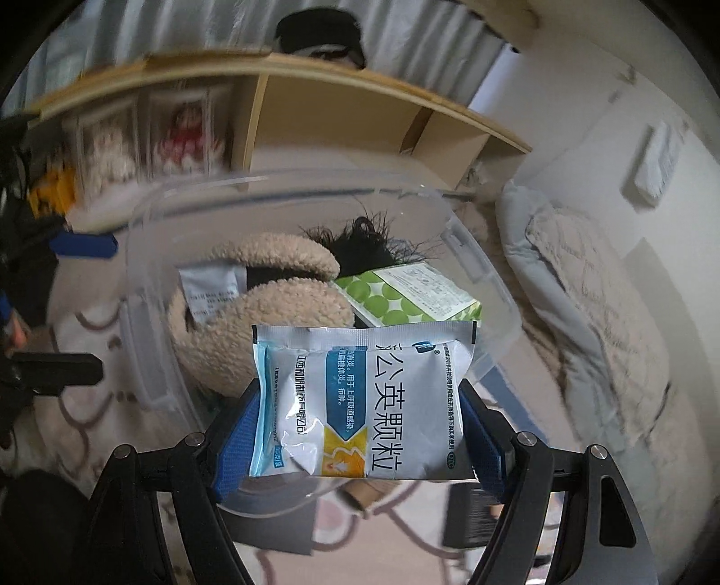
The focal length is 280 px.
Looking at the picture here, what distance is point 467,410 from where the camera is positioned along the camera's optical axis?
9.1 cm

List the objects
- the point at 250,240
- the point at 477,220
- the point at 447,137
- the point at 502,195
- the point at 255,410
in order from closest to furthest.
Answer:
the point at 255,410, the point at 250,240, the point at 502,195, the point at 477,220, the point at 447,137

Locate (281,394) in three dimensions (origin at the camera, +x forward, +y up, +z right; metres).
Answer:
(0.100, -0.032, -0.031)

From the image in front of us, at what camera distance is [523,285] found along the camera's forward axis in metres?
0.605

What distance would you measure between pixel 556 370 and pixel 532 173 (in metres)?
0.785

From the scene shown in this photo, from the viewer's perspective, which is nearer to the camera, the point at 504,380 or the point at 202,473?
the point at 202,473

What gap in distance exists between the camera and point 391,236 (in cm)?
38.2

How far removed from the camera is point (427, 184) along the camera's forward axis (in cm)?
78.8

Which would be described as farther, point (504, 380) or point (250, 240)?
point (504, 380)

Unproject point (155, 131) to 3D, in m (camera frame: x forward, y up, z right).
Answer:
(0.343, 0.350, -0.406)

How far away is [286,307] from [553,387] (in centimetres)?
67.8

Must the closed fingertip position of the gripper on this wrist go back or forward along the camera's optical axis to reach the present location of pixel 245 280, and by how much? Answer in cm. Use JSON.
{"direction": "forward", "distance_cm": 6.8}

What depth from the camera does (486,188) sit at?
787 millimetres

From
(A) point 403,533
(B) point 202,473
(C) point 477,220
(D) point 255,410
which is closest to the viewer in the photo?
(B) point 202,473

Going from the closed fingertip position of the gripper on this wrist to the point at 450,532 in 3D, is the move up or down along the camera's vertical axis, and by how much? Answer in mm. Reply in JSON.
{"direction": "down", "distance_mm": 265}

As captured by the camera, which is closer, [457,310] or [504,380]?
[457,310]

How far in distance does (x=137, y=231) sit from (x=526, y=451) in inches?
10.13

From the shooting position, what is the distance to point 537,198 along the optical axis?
2.049 feet

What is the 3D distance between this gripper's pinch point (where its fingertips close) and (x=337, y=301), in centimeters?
8.2

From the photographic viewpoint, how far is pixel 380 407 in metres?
0.096

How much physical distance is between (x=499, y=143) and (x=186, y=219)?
1.185m

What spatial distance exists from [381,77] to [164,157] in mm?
458

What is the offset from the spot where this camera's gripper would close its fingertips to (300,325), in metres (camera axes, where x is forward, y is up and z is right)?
(0.050, 0.027, -0.042)

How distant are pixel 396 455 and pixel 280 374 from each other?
54 millimetres

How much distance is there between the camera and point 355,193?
1.050 feet

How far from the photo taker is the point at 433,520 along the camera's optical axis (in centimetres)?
29.4

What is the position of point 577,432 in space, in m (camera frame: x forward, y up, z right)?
(0.491, -0.305, 0.538)
